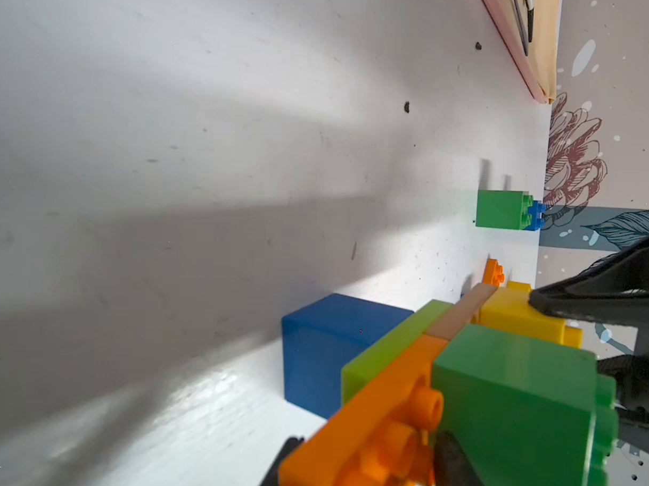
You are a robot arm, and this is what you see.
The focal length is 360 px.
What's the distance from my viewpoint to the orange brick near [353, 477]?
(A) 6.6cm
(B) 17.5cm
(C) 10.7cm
A
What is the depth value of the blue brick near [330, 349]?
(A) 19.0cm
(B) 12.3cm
B
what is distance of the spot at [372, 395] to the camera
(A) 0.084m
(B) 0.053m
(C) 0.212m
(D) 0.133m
A
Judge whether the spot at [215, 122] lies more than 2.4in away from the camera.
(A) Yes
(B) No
A
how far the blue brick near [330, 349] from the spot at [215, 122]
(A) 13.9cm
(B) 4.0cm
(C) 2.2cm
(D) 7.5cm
D
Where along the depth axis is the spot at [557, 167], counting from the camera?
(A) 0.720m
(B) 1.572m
A
